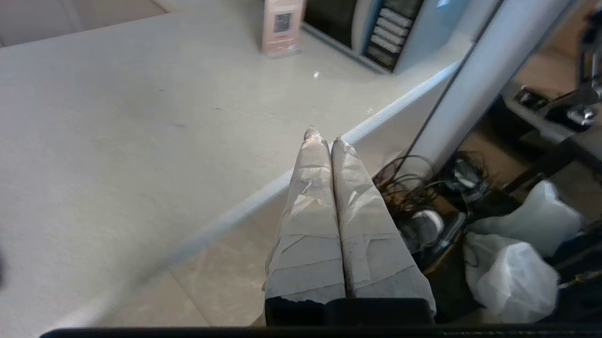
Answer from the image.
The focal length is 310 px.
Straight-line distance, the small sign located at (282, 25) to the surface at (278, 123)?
About 235mm.
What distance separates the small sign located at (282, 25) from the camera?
About 651mm.
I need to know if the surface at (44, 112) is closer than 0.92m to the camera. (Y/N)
Y.
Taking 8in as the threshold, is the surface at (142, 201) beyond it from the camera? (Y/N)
Y.
